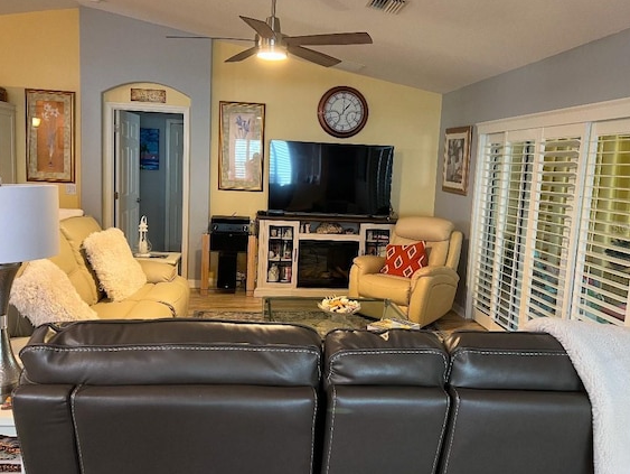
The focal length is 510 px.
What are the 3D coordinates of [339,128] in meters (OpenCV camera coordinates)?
(0.29, -1.28, 6.03)

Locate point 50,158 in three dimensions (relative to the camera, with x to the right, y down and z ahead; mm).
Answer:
(-2902, -861, 5614)

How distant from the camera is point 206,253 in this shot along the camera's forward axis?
18.3 ft

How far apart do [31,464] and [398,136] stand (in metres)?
5.48

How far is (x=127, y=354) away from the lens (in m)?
1.26

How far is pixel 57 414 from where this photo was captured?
3.91 ft

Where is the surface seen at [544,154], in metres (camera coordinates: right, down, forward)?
(1.72, -0.62, 3.86)

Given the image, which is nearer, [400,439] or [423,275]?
[400,439]

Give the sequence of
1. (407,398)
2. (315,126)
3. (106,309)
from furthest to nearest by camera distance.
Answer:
(315,126)
(106,309)
(407,398)

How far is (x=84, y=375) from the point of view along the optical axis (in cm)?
125

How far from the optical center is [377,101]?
6.05m

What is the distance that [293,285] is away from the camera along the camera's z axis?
5.77m

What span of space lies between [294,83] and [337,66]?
0.53 meters

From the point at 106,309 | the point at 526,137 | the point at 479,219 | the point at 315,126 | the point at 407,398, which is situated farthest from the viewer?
the point at 315,126

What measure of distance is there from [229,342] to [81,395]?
0.36 m

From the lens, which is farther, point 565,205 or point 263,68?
point 263,68

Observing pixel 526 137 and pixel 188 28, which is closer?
pixel 526 137

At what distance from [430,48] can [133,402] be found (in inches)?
154

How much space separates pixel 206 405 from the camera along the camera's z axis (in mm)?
1180

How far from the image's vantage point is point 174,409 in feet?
3.86

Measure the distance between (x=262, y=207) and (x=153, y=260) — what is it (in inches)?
71.9

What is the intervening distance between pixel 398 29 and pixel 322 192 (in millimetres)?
2219

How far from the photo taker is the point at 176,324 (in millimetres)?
1361
